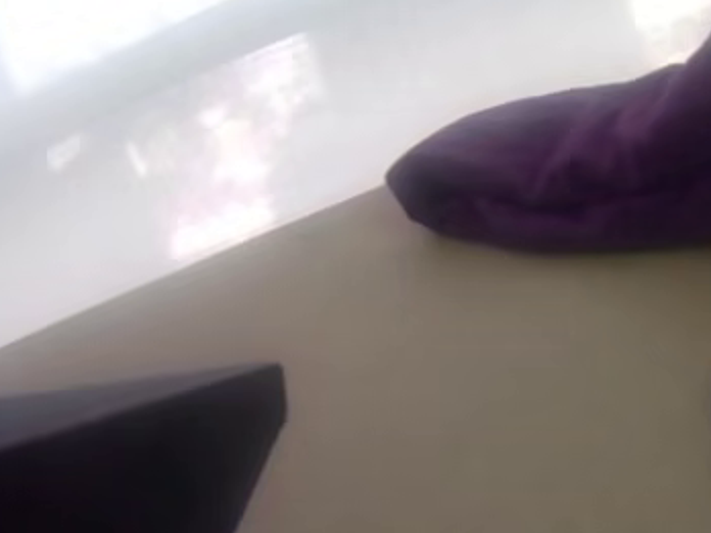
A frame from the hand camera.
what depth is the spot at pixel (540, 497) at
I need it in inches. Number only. 9.2
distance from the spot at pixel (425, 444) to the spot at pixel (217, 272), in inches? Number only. 11.7
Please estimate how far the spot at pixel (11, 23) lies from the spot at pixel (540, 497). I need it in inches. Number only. 25.1
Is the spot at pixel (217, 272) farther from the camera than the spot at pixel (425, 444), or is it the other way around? spot at pixel (217, 272)
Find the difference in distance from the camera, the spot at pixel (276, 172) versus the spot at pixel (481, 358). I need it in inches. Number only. 14.2
